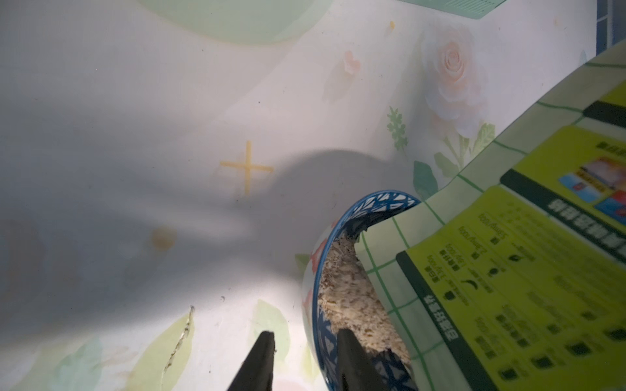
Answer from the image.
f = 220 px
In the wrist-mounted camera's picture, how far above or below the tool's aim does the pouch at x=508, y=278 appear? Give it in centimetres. up: 2.2 centimetres
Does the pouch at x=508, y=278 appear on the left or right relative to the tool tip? right
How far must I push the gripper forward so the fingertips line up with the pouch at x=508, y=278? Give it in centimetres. 0.8 centimetres
